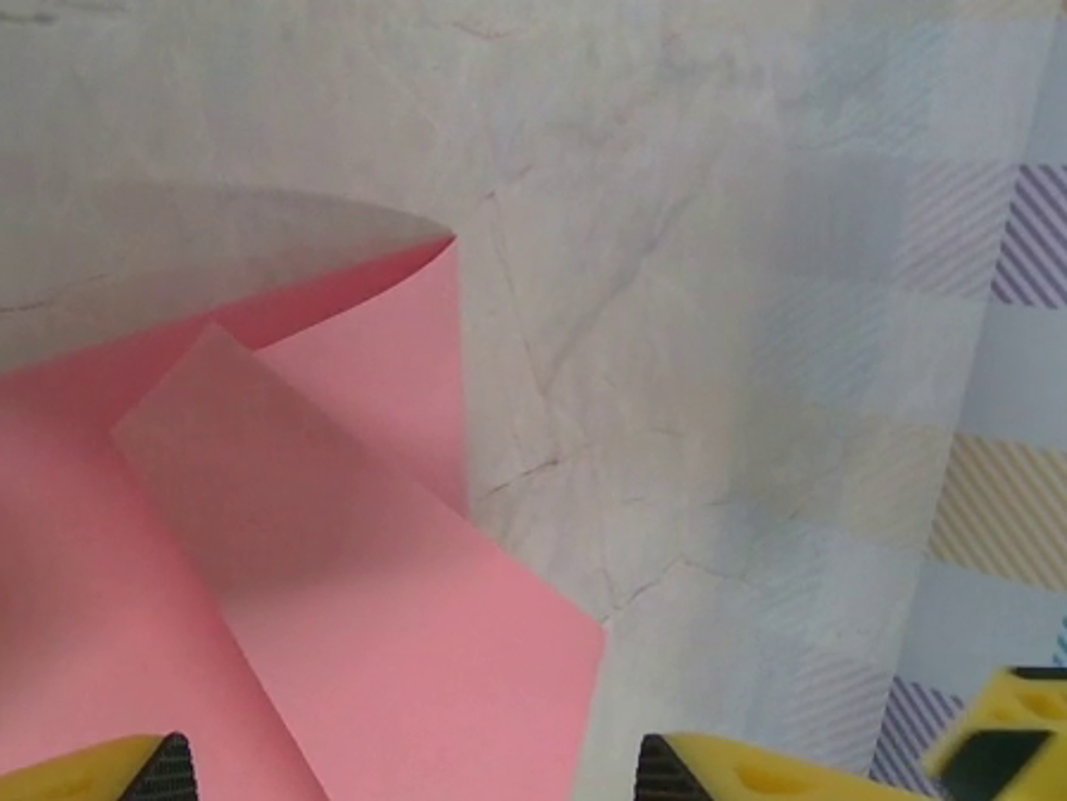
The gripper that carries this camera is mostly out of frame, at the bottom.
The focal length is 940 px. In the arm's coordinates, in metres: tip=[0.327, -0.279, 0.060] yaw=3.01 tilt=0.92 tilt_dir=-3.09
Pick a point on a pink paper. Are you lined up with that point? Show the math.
Pink paper: at (20, 613)
Spot straight below the gripper: (159, 652)
Gap right in the picture ≈ -0.017 m
Gap up in the picture ≈ 0.013 m
Picture right, in the arm's axes = (cos(yaw), sin(yaw)) = (cos(3.01), sin(3.01)) = (-0.991, 0.131)
Picture up, in the arm's axes = (-sin(yaw), cos(yaw)) = (-0.131, -0.991)
Move = gap right × picture right + gap up × picture up = -0.017 × (-0.991, 0.131) + 0.013 × (-0.131, -0.991) = (0.015, -0.015) m
Goal = tip + move = (0.327, -0.279) + (0.015, -0.015) = (0.342, -0.294) m
Length of the move = √(0.015² + (-0.015)²) = 0.021 m
Lined up (within 0.02 m)? 0.021 ≥ 0.02, so no
